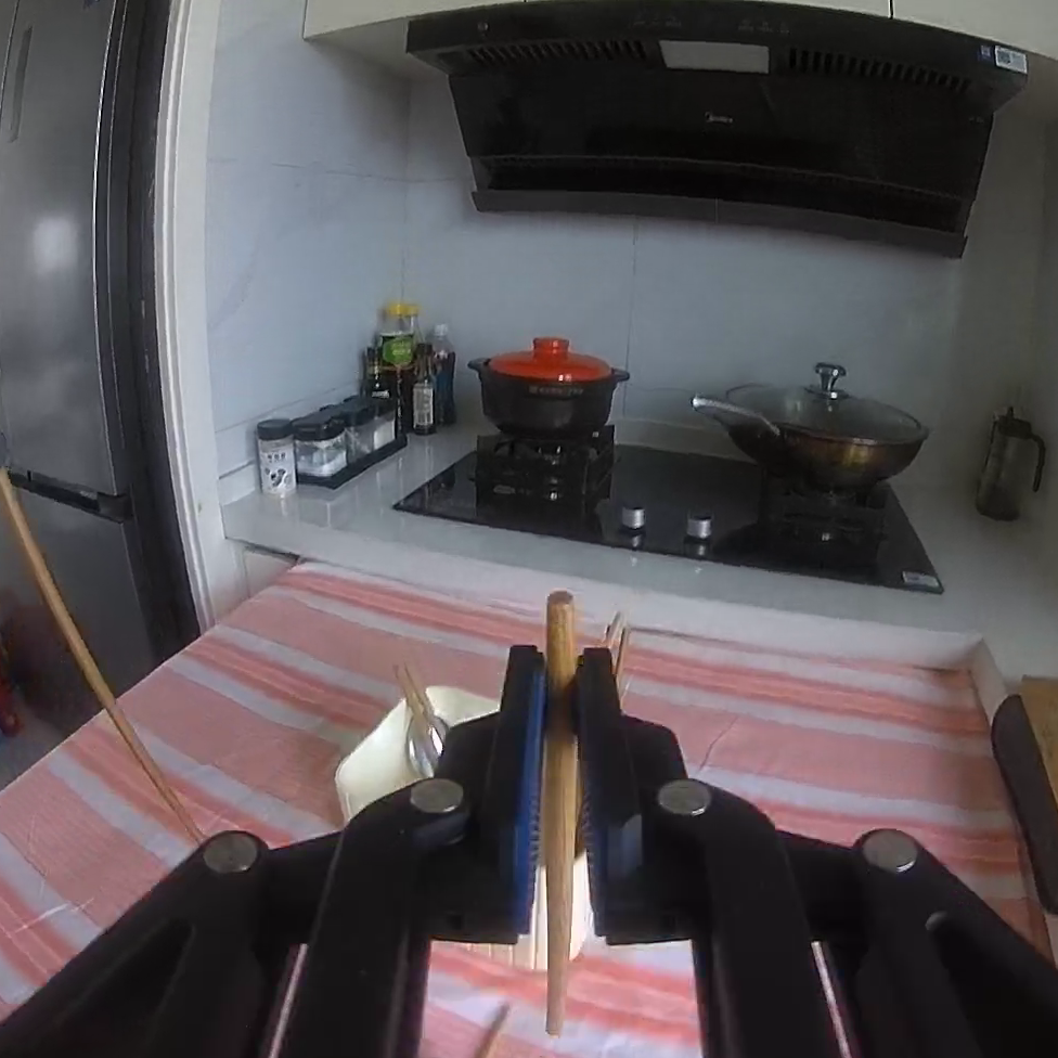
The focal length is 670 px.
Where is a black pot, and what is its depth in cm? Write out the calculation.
Position in the image: (521, 405)
Endpoints: (481, 395), (611, 406)
Size in the image = √((611 − 481)² + (406 − 395)²) = 130 px
True size ≈ 20.0 cm
Distance = focal length × true size / size in the image = 670 × 20.0 / 130 = 103.1 cm
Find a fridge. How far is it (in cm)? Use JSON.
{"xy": [39, 293], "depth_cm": 84.5}
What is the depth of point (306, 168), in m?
0.954
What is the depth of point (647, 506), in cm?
97.3
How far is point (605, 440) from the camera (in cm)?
109.1
